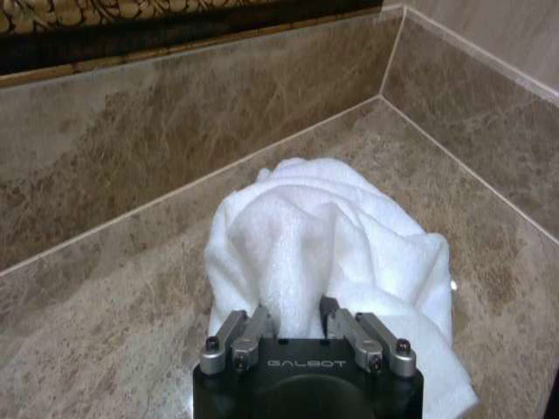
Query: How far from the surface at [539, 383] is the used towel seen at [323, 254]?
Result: 10.3 in.
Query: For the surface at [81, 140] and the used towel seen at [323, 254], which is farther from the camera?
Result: The surface at [81, 140].
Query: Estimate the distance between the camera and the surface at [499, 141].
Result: 16.2 in.
